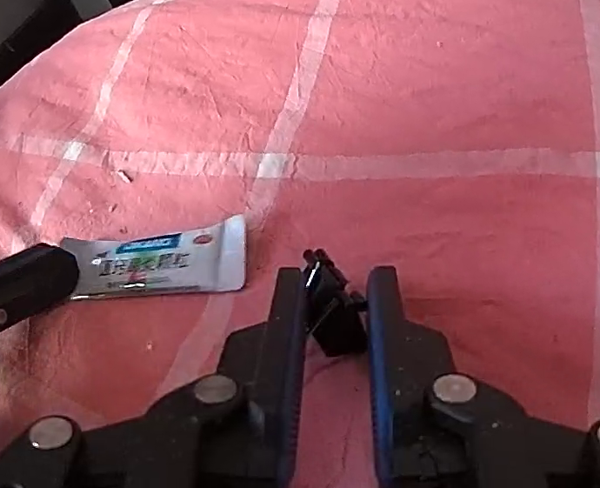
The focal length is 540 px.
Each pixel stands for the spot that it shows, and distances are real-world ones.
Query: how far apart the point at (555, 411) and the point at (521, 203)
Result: 5.5cm.
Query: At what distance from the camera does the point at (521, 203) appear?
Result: 12.8cm.
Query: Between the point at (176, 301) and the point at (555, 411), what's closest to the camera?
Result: The point at (555, 411).
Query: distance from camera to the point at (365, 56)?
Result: 18.0cm.
